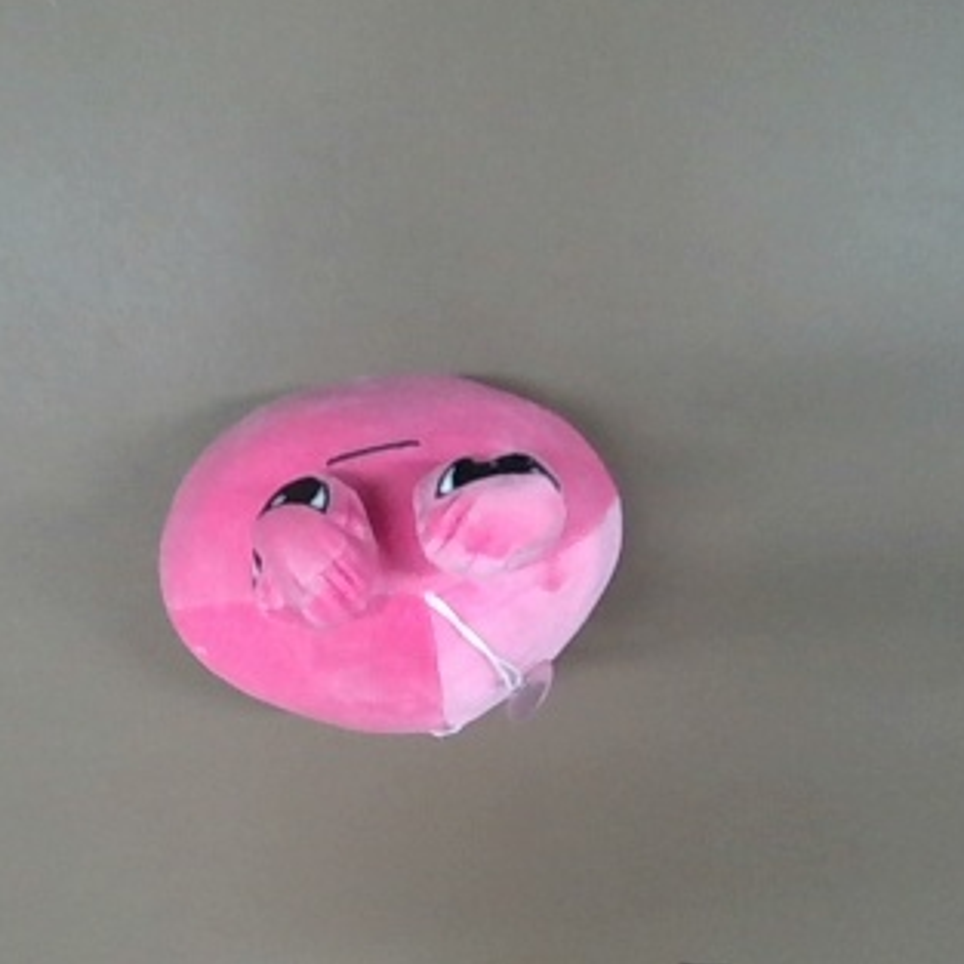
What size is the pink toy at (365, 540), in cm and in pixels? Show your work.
Physical size ≈ 16.5 cm
Edges: (186, 481), (587, 614)
Size in pixels = √((587 - 186)² + (614 - 481)²) = 422 px
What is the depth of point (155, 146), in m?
0.532
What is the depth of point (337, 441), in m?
0.442
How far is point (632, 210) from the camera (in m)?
0.541
